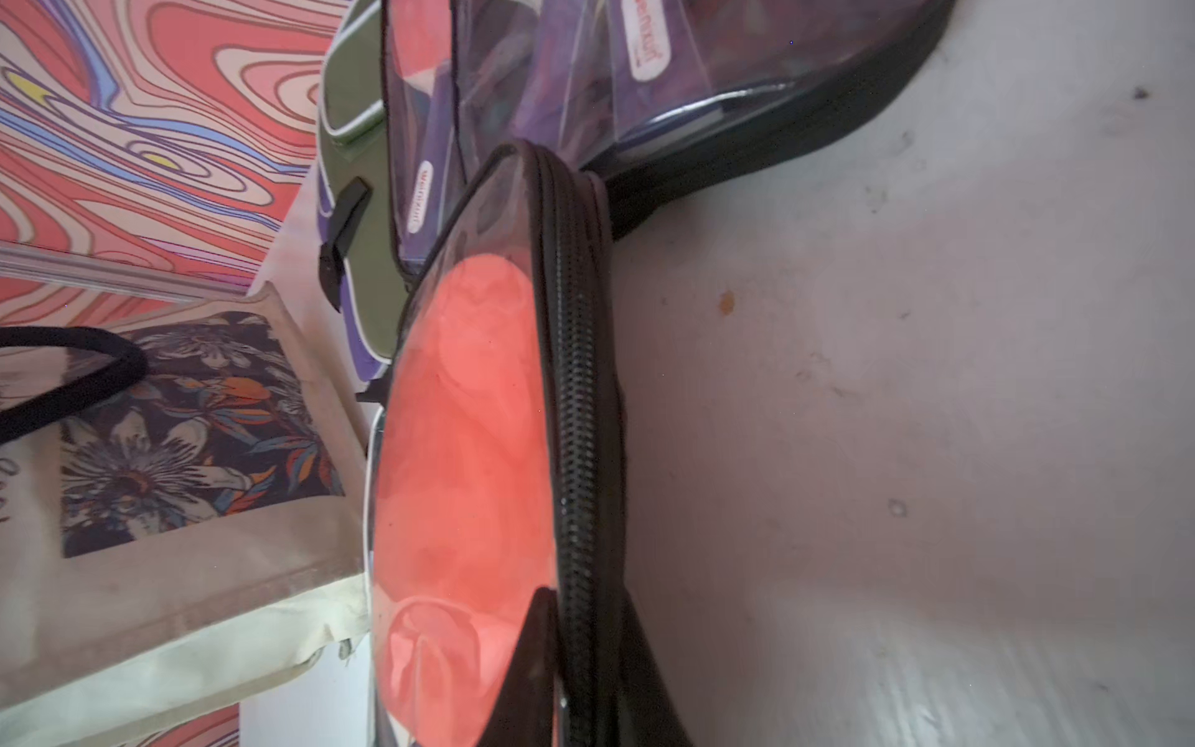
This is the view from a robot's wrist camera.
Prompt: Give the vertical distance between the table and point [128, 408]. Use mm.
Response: 140

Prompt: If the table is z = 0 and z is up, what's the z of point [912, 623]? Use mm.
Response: 0

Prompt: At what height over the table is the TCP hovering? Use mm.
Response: 73

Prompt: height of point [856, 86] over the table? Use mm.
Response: 28

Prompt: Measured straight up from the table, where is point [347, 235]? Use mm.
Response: 41

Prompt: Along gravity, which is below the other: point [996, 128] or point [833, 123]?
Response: point [996, 128]

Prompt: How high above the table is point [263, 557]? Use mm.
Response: 80

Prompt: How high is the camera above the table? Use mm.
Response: 148

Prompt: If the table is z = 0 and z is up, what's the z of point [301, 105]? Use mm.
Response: 19

